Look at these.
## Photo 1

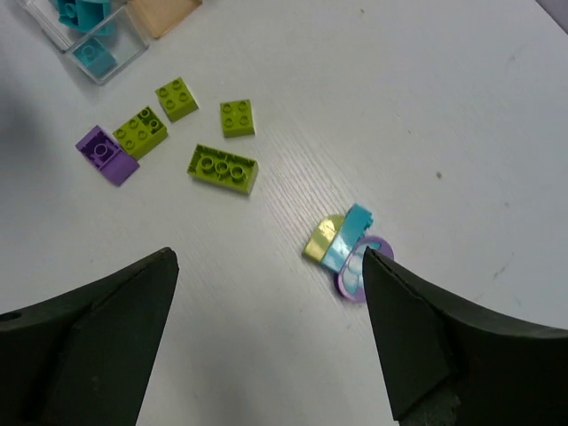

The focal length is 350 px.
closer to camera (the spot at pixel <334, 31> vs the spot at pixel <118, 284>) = The spot at pixel <118, 284>
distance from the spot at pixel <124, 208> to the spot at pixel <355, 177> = 24.4 cm
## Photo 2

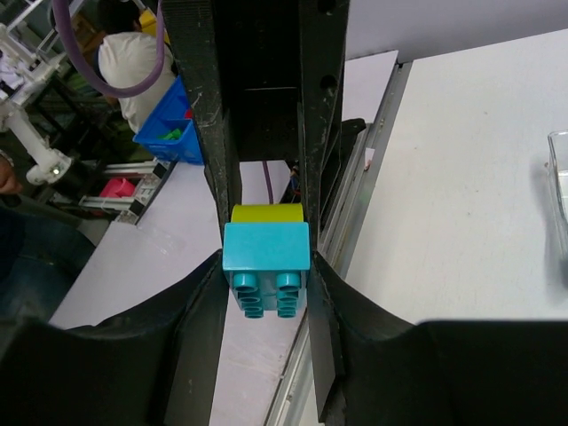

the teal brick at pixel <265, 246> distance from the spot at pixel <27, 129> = 106.4 cm
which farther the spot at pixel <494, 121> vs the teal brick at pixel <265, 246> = The spot at pixel <494, 121>
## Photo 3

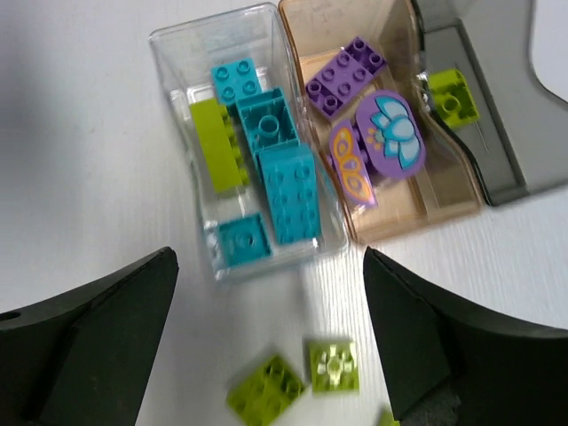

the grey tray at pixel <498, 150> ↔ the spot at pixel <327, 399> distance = 23.0 cm
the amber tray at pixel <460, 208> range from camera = 20.9 cm
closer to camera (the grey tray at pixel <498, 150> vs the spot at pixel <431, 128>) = The spot at pixel <431, 128>
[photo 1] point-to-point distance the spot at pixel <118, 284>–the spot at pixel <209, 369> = 26.4 cm
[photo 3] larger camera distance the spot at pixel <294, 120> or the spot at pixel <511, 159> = The spot at pixel <511, 159>
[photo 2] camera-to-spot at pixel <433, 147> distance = 50.8 cm
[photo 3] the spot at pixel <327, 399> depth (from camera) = 24.7 cm
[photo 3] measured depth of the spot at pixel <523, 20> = 22.9 cm
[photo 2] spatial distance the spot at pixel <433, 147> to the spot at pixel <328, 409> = 49.7 cm
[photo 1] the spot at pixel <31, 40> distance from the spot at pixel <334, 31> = 35.3 cm
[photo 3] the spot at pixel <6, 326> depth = 6.7 cm
